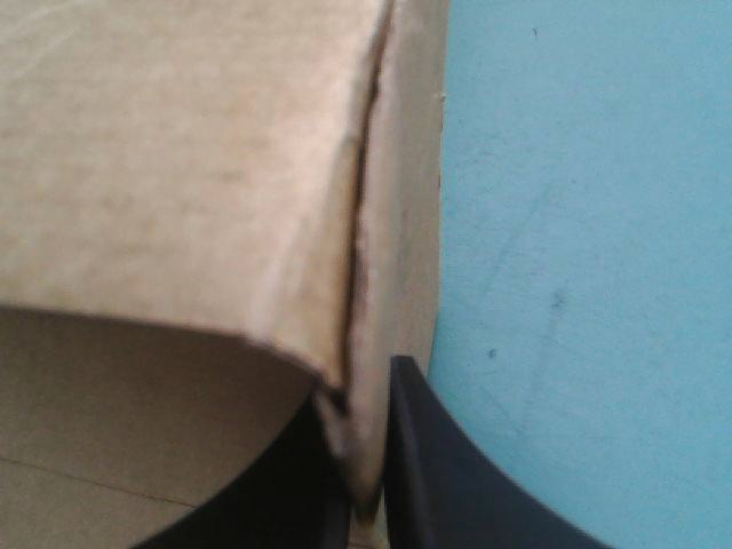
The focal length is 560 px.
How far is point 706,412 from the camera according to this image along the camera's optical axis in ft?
0.750

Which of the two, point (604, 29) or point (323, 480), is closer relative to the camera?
point (323, 480)

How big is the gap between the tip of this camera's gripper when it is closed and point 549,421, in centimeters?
14.1

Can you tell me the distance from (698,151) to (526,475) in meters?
0.167

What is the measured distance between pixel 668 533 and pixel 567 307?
0.093 meters

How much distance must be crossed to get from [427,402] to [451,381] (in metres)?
0.154

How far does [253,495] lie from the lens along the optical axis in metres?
0.070

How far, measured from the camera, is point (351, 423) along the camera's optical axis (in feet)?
0.297

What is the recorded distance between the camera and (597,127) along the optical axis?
0.904ft

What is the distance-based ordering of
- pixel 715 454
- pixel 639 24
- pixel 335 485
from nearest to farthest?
pixel 335 485, pixel 715 454, pixel 639 24

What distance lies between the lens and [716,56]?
0.279 metres

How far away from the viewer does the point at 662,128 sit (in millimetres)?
271

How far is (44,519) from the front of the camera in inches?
8.72

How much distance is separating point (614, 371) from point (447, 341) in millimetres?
70

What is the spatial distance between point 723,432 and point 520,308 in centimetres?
9.0

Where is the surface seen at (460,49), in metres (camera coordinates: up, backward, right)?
(0.105, -0.301, 0.051)

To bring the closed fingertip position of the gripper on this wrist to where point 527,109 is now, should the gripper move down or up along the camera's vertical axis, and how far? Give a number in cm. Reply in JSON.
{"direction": "up", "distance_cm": 10.2}

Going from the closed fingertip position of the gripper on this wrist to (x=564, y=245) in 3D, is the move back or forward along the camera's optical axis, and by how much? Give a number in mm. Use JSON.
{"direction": "forward", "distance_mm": 136}

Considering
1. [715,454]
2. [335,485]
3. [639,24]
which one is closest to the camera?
[335,485]

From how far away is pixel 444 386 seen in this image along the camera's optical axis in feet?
0.805

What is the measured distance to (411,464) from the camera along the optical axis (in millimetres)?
79

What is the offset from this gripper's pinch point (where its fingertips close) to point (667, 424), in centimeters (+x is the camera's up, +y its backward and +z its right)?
(-3.9, -10.7, 12.0)

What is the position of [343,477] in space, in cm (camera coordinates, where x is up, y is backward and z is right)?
(-3.1, -7.8, -0.3)

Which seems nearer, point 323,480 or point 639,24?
point 323,480

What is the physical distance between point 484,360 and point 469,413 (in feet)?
0.076

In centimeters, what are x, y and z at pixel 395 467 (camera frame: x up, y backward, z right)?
(-3.4, -8.9, 0.5)

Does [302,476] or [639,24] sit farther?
[639,24]
